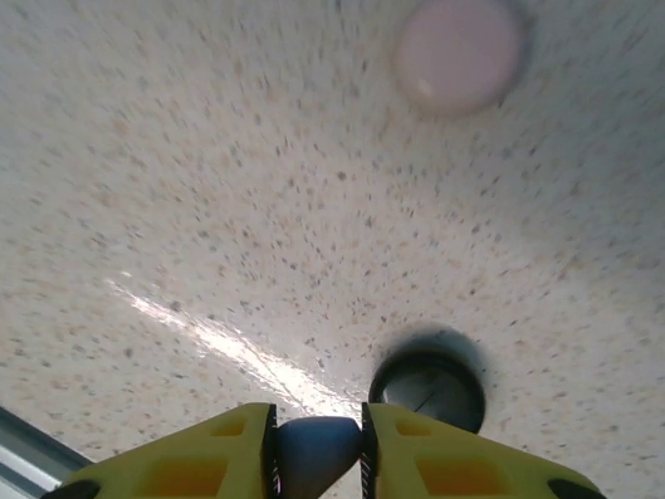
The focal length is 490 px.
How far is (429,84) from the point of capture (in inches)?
8.00

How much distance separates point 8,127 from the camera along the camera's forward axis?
0.238 m

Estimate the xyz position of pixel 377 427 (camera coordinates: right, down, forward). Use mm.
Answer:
(7, 28, 78)

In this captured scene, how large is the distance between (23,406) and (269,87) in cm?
20.9

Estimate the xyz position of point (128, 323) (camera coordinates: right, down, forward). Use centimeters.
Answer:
(-10.1, 3.7, 24.0)

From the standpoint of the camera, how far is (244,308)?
232 millimetres

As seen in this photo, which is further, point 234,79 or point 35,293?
point 35,293

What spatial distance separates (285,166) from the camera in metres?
0.222

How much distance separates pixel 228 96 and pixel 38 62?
0.099 metres

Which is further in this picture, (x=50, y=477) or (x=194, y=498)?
(x=50, y=477)

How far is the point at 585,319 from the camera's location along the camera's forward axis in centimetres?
21.3

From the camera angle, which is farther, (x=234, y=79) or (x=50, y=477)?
(x=50, y=477)

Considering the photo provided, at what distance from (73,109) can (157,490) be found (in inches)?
8.60

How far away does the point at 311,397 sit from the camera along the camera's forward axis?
0.232m

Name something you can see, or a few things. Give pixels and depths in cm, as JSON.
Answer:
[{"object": "pinched earbud", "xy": [313, 443], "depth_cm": 8.6}]

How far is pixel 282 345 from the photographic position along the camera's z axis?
0.758 feet

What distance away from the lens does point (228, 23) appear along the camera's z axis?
219mm

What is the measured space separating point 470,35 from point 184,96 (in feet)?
0.419
